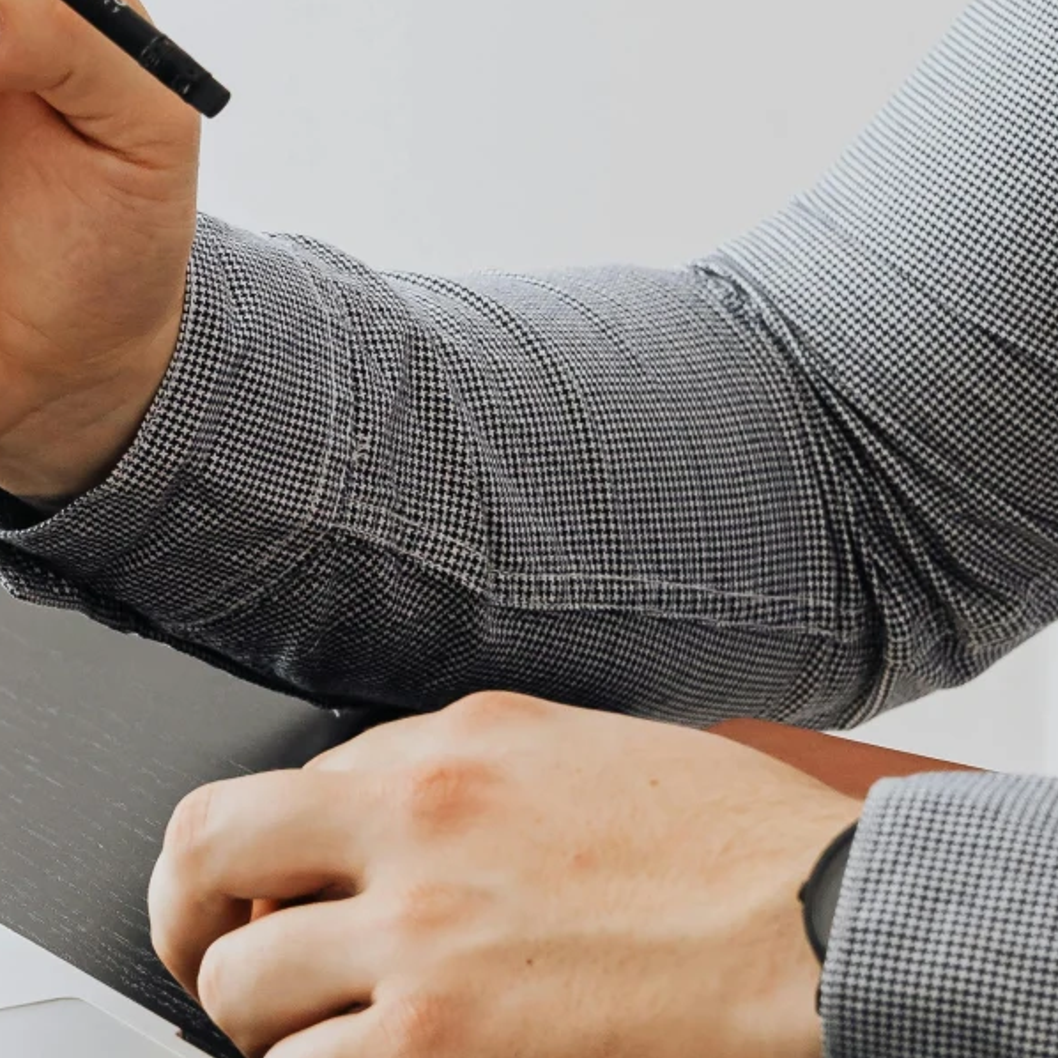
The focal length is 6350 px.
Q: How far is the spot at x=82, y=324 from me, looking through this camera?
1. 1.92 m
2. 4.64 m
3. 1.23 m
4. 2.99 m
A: 3. 1.23 m
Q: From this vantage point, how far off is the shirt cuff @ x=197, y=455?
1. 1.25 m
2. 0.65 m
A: 1. 1.25 m
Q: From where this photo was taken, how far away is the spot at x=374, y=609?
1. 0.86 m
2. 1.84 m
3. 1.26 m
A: 3. 1.26 m
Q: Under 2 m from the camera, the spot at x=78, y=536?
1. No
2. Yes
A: 2. Yes
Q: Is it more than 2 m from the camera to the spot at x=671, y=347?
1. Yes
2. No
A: 2. No
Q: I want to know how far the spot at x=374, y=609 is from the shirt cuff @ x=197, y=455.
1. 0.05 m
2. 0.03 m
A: 1. 0.05 m
